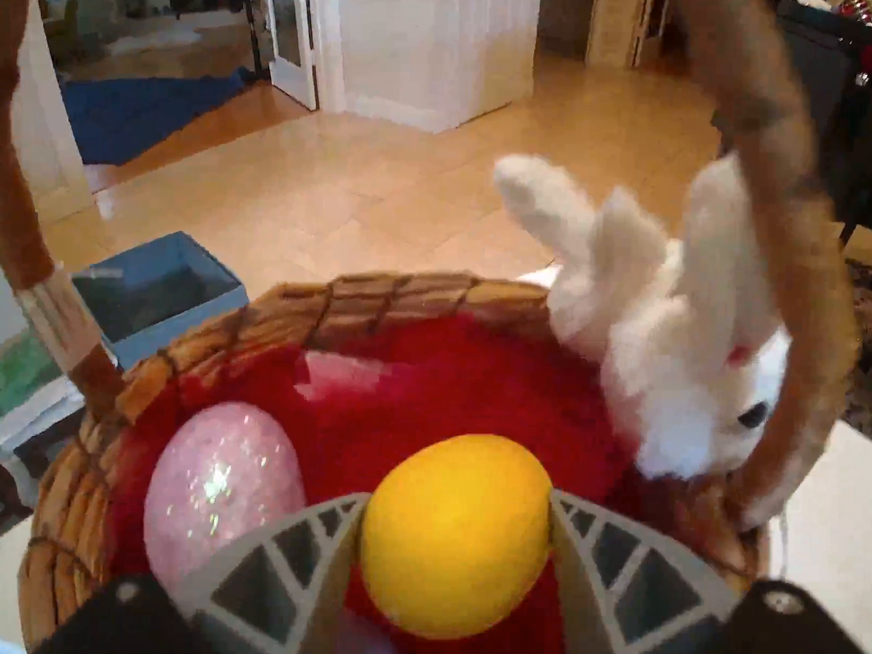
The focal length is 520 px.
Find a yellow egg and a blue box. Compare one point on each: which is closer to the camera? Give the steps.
Yellow egg: at (456, 522), depth ≈ 10.4 cm
Blue box: at (170, 286), depth ≈ 141.3 cm
Comparison: 10.4 < 141.3
Closer to the camera: yellow egg
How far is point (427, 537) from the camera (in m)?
0.101
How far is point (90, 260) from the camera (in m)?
1.889
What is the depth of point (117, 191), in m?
2.340
